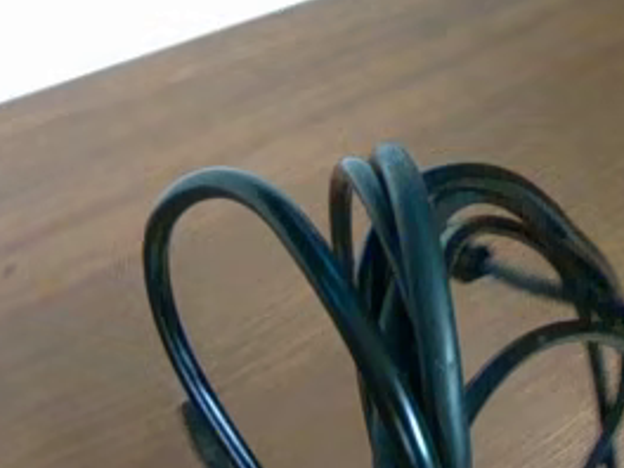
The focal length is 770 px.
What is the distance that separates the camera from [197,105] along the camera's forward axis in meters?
0.497

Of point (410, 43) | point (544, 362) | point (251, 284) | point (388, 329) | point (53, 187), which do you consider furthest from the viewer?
point (410, 43)

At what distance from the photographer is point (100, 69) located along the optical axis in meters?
0.518

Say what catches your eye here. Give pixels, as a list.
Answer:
- cables (410, 358)

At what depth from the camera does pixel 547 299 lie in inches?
15.41

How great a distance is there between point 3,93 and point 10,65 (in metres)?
0.019

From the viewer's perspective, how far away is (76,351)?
384 millimetres

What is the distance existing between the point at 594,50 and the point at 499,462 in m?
0.329

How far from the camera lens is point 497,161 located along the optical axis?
0.461 meters

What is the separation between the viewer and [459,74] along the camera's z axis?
516 millimetres

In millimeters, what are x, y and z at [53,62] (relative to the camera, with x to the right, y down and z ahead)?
(-151, -101, 501)

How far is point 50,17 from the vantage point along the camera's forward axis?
18.96 inches

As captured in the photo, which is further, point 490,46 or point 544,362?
point 490,46

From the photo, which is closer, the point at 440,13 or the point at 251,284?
the point at 251,284

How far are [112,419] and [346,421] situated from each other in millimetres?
105

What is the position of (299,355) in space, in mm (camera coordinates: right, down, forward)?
(-5, 60, 378)

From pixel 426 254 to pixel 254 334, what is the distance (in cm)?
31.3

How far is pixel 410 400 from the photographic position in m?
0.071
